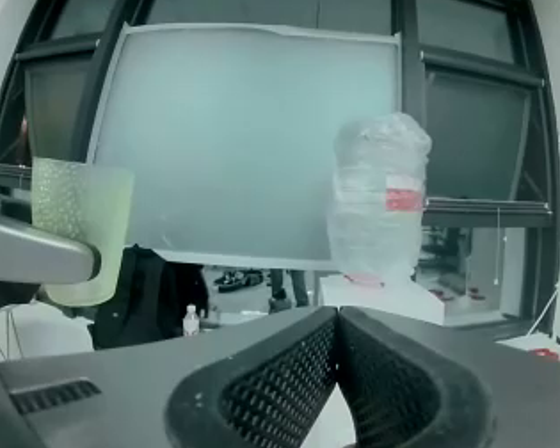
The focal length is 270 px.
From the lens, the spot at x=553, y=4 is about 0.733 meters away.
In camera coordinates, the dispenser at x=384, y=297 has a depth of 0.633 meters.
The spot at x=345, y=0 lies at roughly 1.247 meters from the camera.
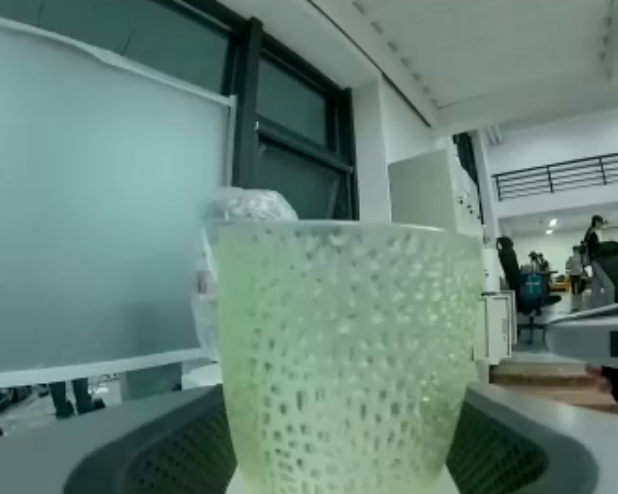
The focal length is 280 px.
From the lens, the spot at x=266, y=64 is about 1.715 meters away.
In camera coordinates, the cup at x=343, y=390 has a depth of 0.059 meters.
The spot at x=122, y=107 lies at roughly 0.998 meters from the camera.
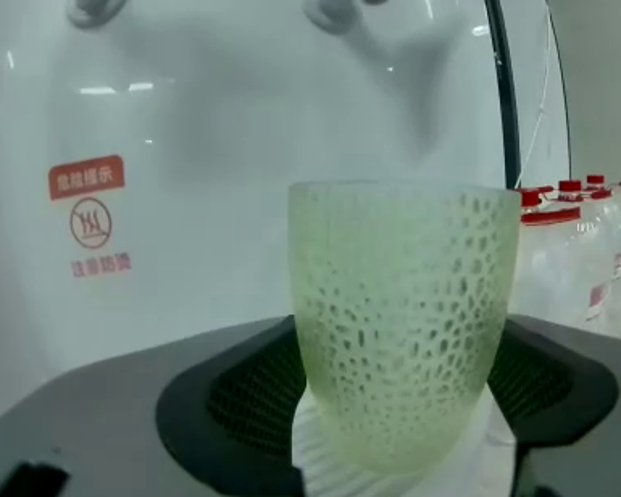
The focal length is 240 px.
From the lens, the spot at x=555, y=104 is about 0.537 meters away.
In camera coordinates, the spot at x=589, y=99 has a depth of 0.402 meters.
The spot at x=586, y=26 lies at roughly 0.271 meters from the camera.
